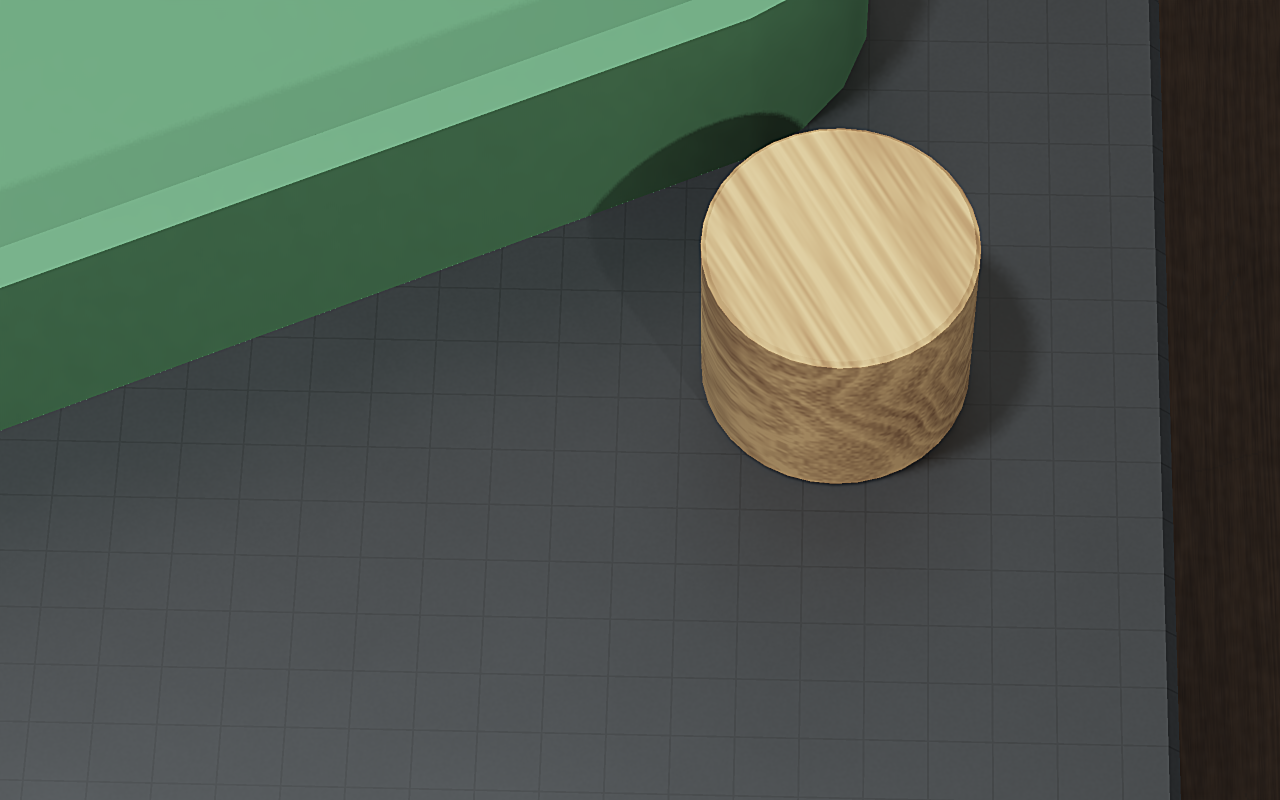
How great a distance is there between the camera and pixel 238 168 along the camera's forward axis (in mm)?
785

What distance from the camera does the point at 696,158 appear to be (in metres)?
0.829

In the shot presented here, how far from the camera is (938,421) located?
2.622ft

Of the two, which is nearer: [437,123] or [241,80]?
[437,123]

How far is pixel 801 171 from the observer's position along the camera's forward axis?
78.6 centimetres

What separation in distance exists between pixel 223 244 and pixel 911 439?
119 mm

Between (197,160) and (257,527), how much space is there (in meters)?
0.072

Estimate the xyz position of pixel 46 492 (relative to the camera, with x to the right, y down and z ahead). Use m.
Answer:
(-0.101, 0.016, 0.805)

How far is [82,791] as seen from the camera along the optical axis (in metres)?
0.778

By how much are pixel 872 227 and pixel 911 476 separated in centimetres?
4.8

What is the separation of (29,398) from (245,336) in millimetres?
39

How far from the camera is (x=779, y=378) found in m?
0.777

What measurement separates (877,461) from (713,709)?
0.051 m

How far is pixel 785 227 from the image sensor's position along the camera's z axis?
781 mm

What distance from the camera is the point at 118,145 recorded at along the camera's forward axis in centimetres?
83.5

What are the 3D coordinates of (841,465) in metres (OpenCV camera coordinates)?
(0.034, 0.011, 0.797)

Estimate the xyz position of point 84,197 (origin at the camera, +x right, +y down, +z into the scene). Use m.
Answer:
(-0.097, -0.035, 0.830)

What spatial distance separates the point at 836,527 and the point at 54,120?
0.158 m

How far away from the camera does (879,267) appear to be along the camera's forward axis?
0.777 meters
